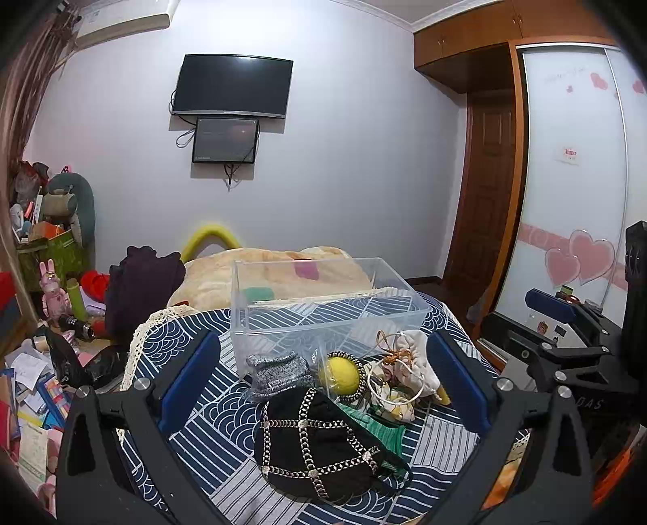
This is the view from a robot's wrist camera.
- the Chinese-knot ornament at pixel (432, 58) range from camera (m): Not in this picture
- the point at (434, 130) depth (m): 1.862
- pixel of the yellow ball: (343, 376)
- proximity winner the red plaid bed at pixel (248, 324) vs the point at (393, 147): Not in the image
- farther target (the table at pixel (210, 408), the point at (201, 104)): point at (201, 104)
